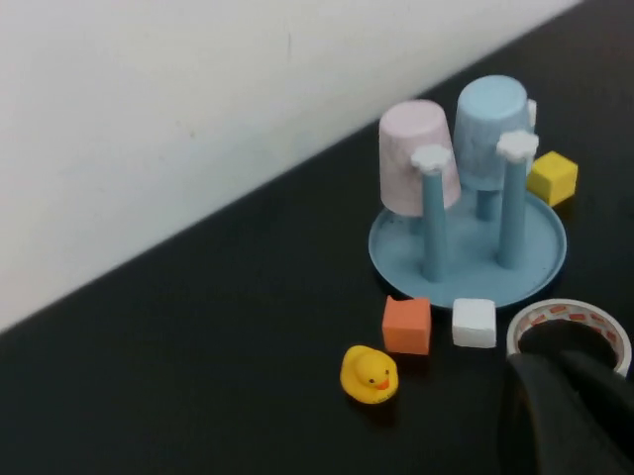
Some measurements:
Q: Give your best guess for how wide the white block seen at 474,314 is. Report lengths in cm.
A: Probably around 3.5 centimetres.
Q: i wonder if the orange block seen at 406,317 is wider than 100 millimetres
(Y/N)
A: N.
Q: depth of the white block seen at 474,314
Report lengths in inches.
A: The white block seen at 474,314 sits about 20.4 inches away.
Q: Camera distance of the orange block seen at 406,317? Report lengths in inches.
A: Close to 20.4 inches.
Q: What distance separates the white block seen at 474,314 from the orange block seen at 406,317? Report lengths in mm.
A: My estimate is 58 millimetres.
